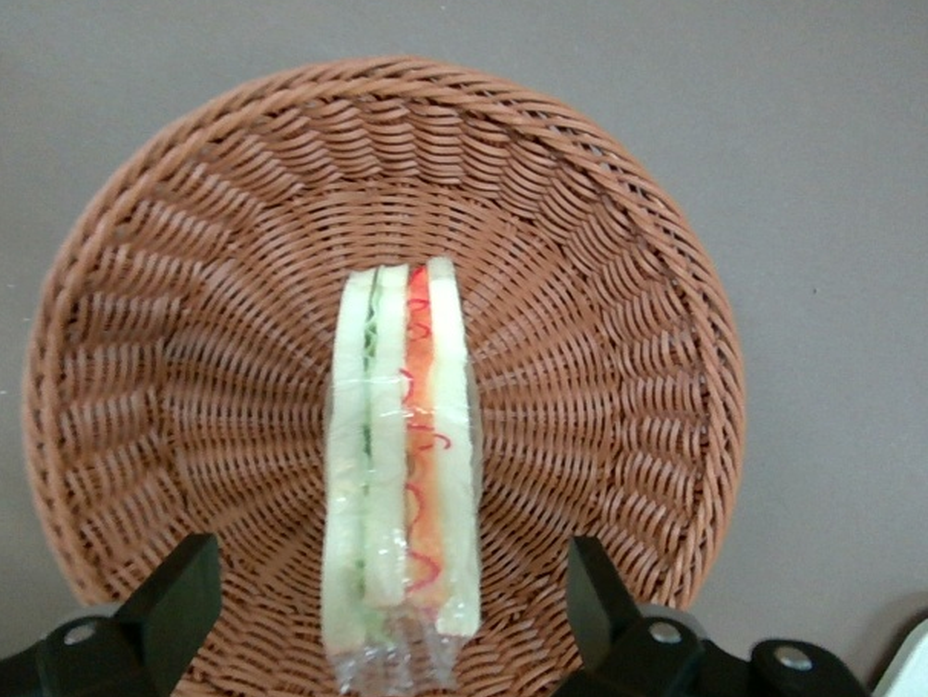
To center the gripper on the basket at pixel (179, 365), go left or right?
left
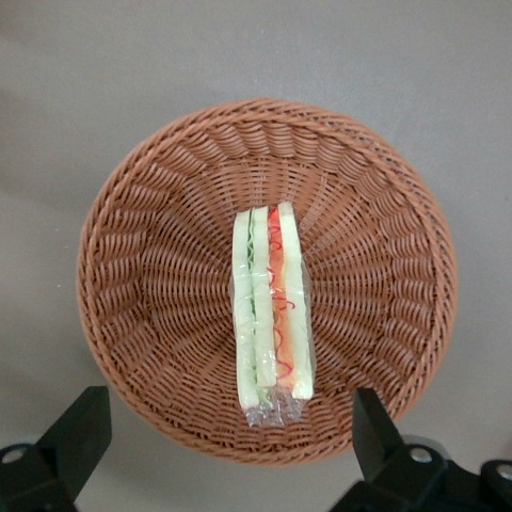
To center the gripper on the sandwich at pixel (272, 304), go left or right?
right
